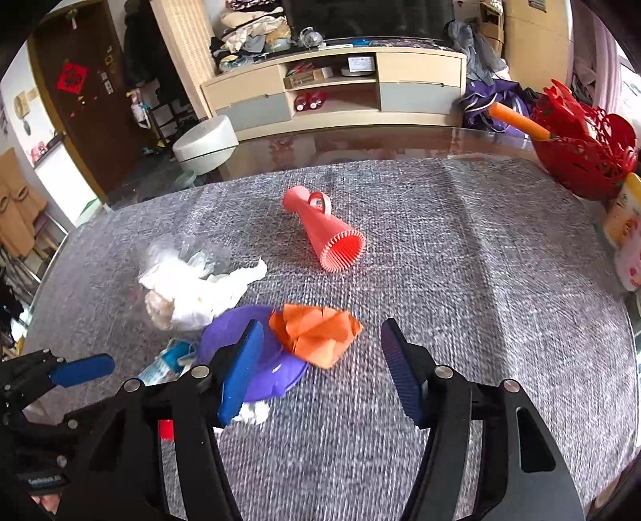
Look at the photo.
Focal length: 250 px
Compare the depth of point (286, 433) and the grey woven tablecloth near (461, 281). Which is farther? The grey woven tablecloth near (461, 281) lies farther out.
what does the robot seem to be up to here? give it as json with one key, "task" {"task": "picking up or tidying items on a table"}
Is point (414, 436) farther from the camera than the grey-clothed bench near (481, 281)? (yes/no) no
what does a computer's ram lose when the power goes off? the data stored in it
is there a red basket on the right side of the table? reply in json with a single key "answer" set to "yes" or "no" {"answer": "yes"}
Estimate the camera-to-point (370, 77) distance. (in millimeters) The camera is 1032 mm from point (370, 77).
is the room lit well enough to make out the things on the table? yes, bright and clear
